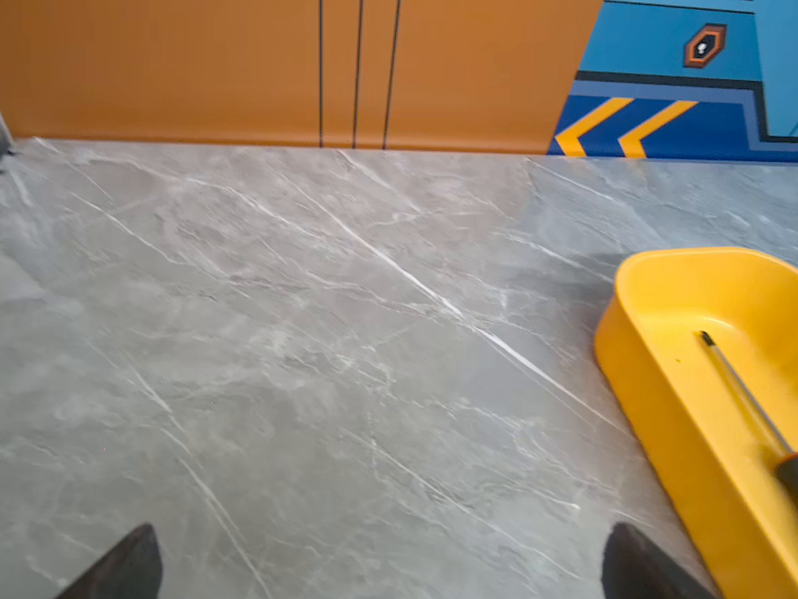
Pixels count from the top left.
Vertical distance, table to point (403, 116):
20 millimetres
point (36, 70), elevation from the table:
47 millimetres
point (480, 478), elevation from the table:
0 millimetres
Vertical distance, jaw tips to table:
164 millimetres
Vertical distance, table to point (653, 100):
53 millimetres
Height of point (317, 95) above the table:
36 millimetres
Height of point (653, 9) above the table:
140 millimetres
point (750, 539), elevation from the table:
53 millimetres
